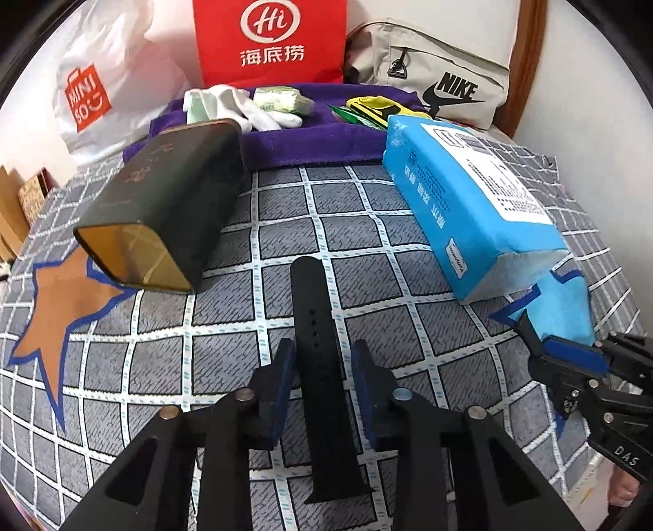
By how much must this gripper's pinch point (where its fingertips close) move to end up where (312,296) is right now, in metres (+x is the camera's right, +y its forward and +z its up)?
(-0.005, 0.010, 0.028)

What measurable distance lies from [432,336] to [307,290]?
0.249 ft

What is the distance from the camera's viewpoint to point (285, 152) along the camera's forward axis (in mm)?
197

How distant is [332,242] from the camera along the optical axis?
0.164m

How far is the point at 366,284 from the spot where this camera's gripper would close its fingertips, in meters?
0.046

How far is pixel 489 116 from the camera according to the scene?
33.9 cm

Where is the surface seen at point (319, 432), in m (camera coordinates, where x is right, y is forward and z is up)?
(-0.001, 0.100, -0.067)

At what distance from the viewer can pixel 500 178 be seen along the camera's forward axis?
0.130 metres

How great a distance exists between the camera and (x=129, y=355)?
112mm

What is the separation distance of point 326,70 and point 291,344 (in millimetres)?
403

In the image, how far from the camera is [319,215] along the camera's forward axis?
0.178m

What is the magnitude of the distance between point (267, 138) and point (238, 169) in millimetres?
43

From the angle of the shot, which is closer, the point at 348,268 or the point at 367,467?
the point at 367,467

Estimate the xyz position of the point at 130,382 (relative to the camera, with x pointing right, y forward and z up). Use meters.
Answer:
(-0.108, 0.103, -0.056)

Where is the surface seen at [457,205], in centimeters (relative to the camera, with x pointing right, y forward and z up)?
(7.7, 12.3, 4.4)

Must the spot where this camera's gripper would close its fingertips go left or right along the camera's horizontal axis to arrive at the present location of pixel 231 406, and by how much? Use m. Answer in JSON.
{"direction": "left", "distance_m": 0.030}

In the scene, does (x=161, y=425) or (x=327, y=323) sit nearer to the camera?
(x=161, y=425)

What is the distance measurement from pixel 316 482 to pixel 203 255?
0.137 metres

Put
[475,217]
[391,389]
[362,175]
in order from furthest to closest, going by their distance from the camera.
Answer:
1. [362,175]
2. [475,217]
3. [391,389]

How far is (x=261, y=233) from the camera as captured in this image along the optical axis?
0.165m

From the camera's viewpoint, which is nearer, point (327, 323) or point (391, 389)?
point (391, 389)

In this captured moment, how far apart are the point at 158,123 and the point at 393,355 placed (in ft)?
1.148

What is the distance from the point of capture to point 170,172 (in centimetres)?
10.7

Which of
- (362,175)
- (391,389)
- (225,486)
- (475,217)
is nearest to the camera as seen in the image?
(225,486)

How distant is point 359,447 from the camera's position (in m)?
0.098

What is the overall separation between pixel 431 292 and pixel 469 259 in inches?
1.32

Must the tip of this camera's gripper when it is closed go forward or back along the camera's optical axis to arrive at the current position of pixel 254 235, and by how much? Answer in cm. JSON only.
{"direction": "forward", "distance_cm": 3.4}
